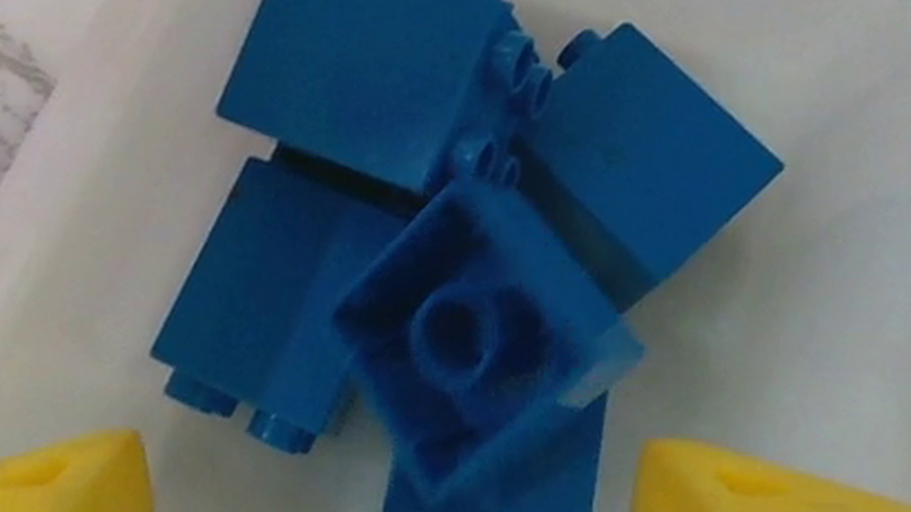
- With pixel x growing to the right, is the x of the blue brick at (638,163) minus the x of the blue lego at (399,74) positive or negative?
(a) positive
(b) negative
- (a)
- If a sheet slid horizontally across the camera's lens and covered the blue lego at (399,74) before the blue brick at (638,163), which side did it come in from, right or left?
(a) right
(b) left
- (b)
